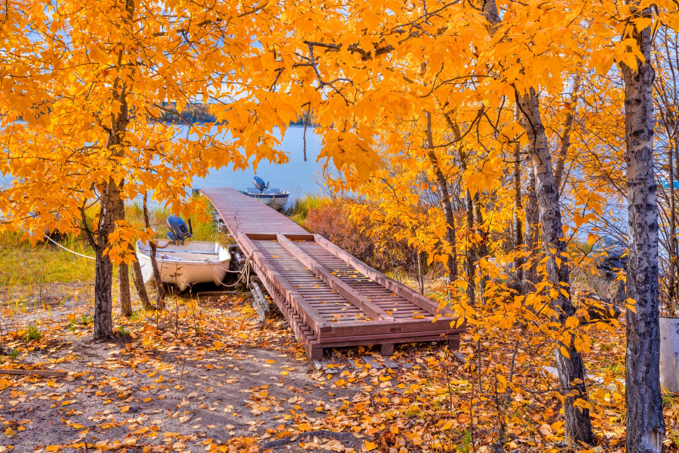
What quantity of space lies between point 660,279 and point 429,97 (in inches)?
169

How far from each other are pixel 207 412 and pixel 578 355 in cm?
297

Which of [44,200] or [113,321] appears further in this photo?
[113,321]

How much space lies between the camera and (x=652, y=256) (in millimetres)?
2523

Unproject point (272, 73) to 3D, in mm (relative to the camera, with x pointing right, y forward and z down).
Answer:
(-366, 2410, -836)

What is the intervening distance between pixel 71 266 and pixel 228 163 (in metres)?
8.47

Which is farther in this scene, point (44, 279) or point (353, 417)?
point (44, 279)

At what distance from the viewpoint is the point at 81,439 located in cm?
324

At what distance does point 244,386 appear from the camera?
14.5 ft

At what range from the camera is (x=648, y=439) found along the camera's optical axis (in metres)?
2.51

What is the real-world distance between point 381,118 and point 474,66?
2009 millimetres

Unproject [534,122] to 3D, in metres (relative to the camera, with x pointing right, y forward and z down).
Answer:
(1.26, 2.85, -0.67)

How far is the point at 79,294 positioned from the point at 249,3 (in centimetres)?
729

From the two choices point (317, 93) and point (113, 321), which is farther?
point (113, 321)

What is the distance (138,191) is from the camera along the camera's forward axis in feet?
15.1

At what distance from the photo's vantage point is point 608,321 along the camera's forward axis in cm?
555

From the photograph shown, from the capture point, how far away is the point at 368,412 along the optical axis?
3844mm

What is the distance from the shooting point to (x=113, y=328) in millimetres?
5672

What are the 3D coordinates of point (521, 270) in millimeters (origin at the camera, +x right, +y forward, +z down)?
(3023, 7328, 726)

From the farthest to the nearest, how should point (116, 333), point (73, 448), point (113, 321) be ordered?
point (113, 321)
point (116, 333)
point (73, 448)

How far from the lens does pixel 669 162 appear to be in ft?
16.0

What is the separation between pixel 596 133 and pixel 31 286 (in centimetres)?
1089

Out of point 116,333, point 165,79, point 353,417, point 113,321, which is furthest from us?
point 113,321
